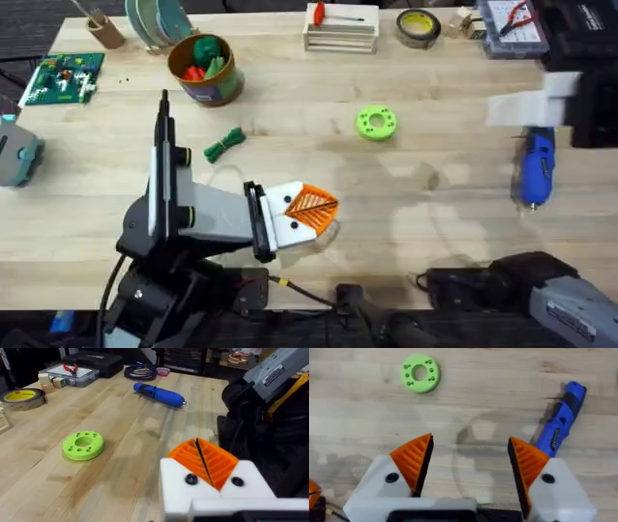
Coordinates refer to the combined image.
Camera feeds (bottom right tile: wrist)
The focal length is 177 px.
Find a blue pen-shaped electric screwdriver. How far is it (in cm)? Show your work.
Location: (560, 420)
Endpoints: (552, 413), (572, 424)
Span in the image = √((572 - 552)² + (424 - 413)²) = 23 px
Actual span ≈ 4.7 cm
Depth = focal length × actual span / span in the image = 177 × 4.7 / 23 = 36.2 cm
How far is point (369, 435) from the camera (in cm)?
43.7
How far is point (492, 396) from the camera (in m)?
0.419
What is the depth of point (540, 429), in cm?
41.8
